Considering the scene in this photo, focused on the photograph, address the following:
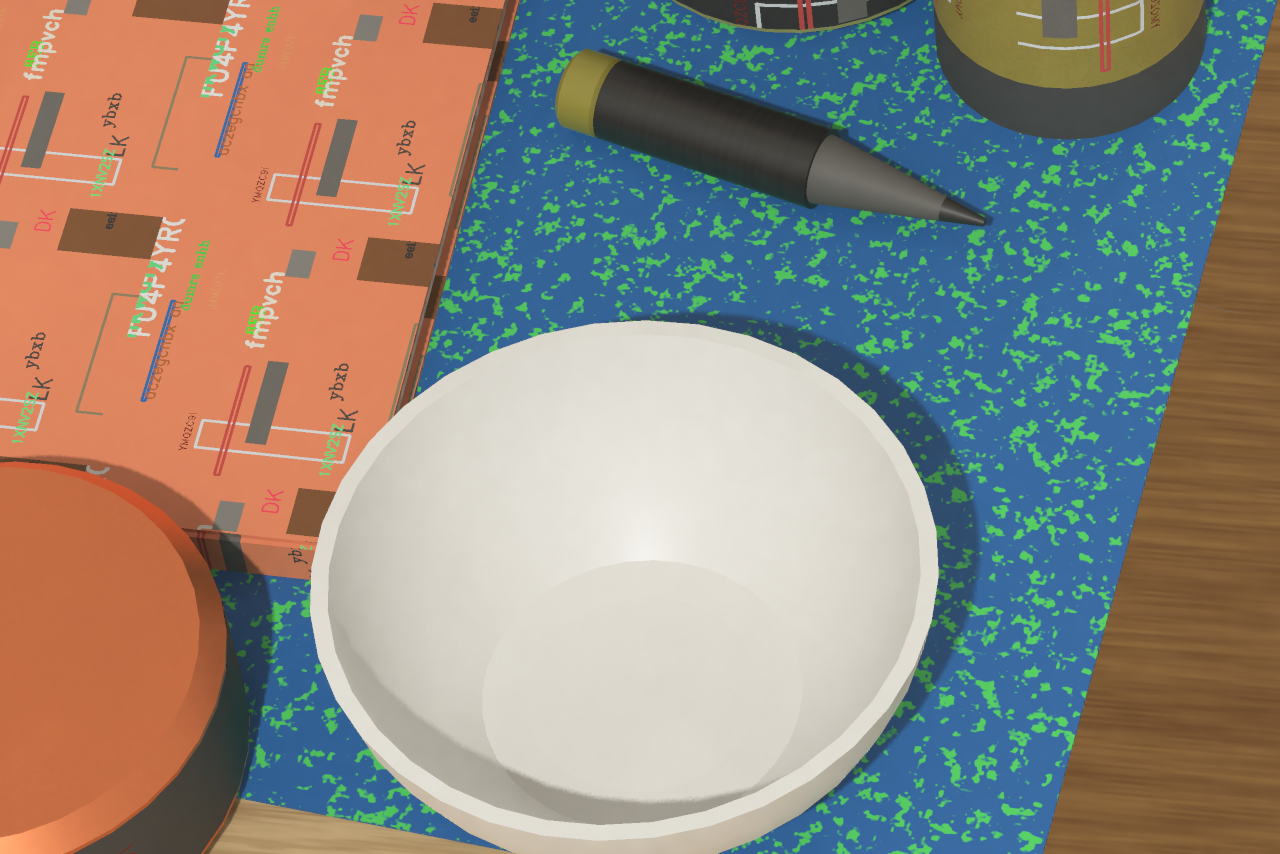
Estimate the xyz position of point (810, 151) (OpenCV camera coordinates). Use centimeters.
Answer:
(3.1, -5.1, 97.2)

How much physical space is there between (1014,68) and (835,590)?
0.117 meters

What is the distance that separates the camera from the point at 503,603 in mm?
928

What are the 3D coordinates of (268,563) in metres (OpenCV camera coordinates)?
(-0.066, 0.024, 0.941)

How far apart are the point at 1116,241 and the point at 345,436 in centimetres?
14.7

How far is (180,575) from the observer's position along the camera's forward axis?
2.963 ft

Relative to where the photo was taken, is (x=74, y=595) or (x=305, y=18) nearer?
(x=74, y=595)

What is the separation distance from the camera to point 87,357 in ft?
3.163

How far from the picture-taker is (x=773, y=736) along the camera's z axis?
910mm

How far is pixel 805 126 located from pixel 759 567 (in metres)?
0.094

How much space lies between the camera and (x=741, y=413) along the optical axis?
3.026 feet

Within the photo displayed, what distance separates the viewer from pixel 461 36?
100.2 cm

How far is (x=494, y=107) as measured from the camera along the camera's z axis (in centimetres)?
100.5

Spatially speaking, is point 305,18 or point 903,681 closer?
point 903,681

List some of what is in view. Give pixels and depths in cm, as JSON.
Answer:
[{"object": "bowl", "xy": [626, 590], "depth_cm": 93.1}]

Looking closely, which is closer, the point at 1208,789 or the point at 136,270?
the point at 136,270

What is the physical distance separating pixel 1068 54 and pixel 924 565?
0.128 meters

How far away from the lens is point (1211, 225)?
3.192 ft
